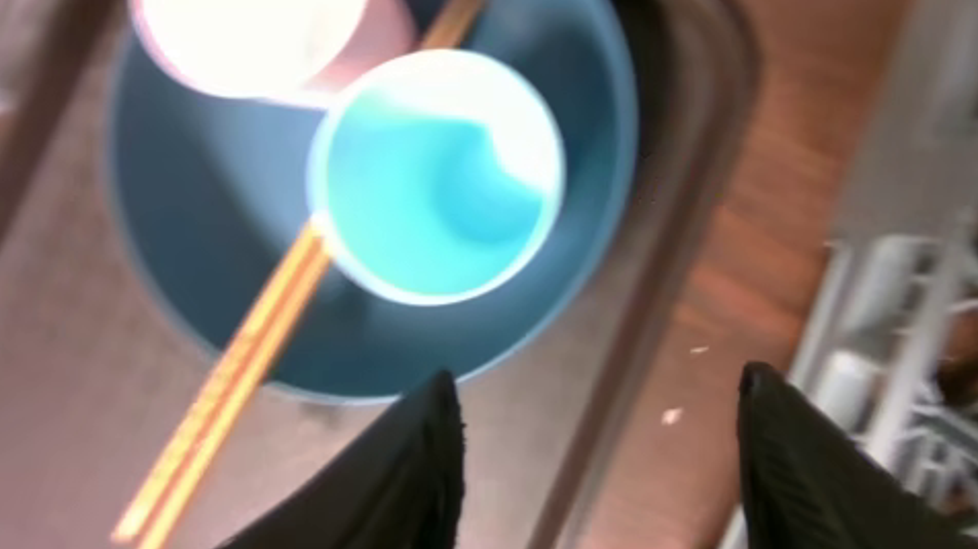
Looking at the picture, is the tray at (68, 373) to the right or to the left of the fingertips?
left
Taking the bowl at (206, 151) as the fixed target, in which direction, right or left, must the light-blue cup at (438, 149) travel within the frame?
left
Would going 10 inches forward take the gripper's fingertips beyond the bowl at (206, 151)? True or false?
true
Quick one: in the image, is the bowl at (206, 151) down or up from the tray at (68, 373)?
up
